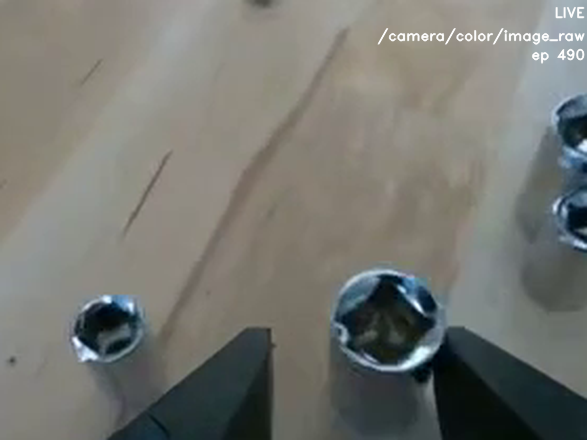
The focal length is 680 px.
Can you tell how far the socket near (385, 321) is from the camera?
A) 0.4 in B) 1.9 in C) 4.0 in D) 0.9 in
C)
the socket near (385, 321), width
0.6 in
